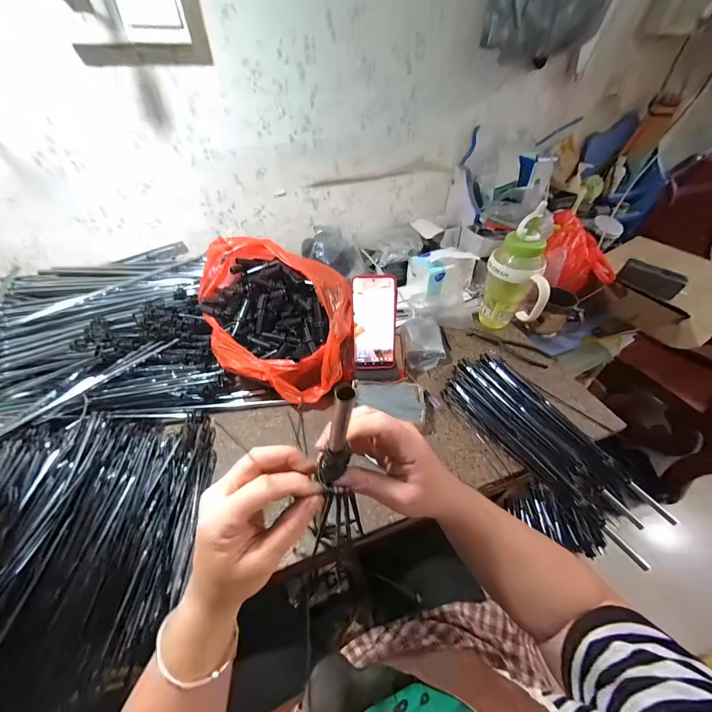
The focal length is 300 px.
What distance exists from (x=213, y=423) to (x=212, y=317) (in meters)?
0.19

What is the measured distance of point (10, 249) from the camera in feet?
1.94

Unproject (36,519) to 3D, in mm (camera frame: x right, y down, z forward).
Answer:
(-403, 206, 378)

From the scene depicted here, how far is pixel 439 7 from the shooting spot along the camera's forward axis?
567 mm

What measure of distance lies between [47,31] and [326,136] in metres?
0.44

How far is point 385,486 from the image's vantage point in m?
0.23

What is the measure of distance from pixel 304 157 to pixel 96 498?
721 mm

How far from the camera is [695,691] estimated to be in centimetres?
18.1

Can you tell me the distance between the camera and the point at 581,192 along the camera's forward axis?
947mm

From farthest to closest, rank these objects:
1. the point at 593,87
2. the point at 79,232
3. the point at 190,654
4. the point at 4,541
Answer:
the point at 593,87 > the point at 79,232 > the point at 4,541 > the point at 190,654

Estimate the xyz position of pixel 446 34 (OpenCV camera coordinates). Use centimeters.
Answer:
(18.0, -63.8, 59.5)

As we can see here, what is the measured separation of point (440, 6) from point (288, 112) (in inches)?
13.57

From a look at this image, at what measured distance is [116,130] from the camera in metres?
0.54

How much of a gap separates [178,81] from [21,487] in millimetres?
669

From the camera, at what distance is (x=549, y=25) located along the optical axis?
22.18 inches

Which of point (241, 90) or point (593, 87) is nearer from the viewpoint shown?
point (241, 90)

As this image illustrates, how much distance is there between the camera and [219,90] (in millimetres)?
537

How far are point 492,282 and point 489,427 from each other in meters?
0.33

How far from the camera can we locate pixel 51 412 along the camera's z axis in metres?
0.48

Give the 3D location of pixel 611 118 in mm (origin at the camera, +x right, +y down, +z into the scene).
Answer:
(710, -660, 834)

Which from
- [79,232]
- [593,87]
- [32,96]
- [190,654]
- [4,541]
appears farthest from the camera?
[593,87]

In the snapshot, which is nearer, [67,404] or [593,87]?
[67,404]

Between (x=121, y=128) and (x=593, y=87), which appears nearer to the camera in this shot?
(x=121, y=128)
